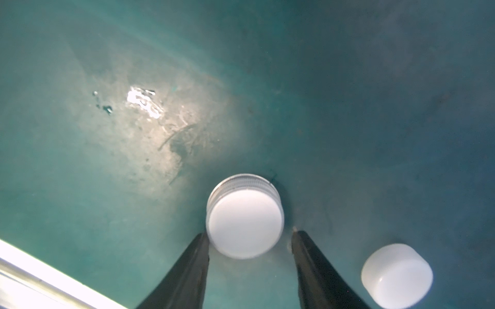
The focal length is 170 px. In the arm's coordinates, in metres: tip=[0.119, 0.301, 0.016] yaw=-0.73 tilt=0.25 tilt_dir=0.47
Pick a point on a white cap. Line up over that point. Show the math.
White cap: at (245, 213)
Spot straight below the gripper: (248, 243)
Gap right in the image ≈ -0.002 m
Gap up in the image ≈ 0.022 m
Image right, in the arm's axes = (cos(yaw), sin(yaw)) = (cos(-0.73), sin(-0.73)) = (0.745, -0.667)
Image up, in the arm's axes = (-sin(yaw), cos(yaw)) = (0.667, 0.745)
Move = gap right * image right + gap up * image up = -0.002 * (0.745, -0.667) + 0.022 * (0.667, 0.745) = (0.013, 0.018) m
Goal = tip + move = (0.119, 0.301) + (0.013, 0.018) = (0.132, 0.319) m
Distance to move = sqrt(0.013^2 + 0.018^2) = 0.022 m
Lined up already (within 0.02 m)? 0.022 >= 0.02, so no
